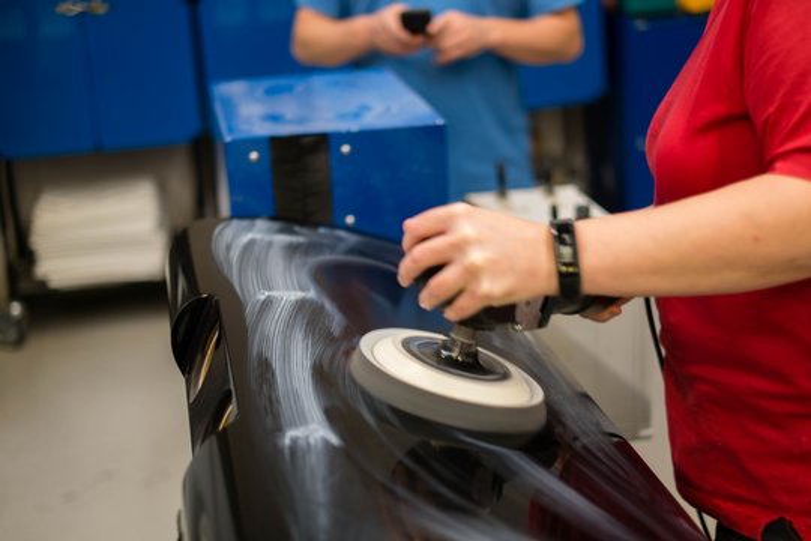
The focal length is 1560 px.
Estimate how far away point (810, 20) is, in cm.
126.0
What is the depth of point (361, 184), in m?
1.893
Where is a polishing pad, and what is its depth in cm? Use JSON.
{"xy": [448, 386], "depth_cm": 136.1}
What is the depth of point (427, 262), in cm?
133.7
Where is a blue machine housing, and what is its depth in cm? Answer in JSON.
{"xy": [329, 151], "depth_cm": 186.9}
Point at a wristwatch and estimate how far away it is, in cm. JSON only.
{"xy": [565, 257], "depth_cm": 129.4}
